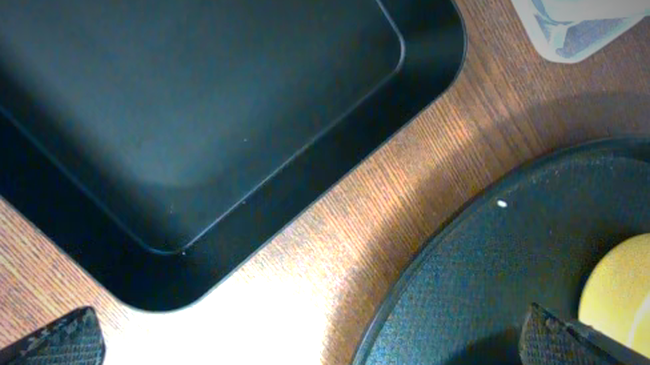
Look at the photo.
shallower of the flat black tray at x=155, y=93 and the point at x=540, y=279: The flat black tray at x=155, y=93
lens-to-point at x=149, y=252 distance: 21.3 centimeters
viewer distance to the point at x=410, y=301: 26.1 centimeters
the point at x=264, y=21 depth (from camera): 20.8 centimeters
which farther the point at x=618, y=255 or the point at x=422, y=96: The point at x=618, y=255
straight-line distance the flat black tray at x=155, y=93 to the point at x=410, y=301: 18.4 centimeters
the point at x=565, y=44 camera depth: 25.1 centimeters
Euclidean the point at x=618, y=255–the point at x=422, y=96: 19.3 centimeters
